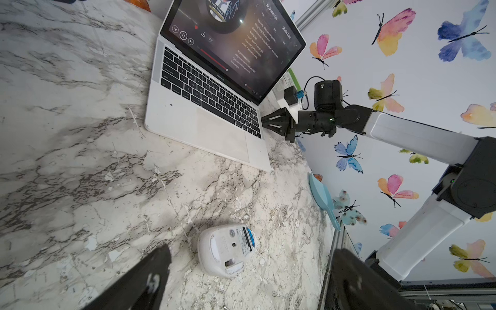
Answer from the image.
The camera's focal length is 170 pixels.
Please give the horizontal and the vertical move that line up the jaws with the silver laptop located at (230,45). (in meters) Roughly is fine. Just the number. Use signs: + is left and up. (0.05, 0.12)
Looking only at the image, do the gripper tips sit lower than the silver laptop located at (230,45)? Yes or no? Yes
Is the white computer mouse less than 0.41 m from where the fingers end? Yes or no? Yes
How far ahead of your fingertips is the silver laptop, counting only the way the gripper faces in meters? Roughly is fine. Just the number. 0.40
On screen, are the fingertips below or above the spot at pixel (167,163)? Below
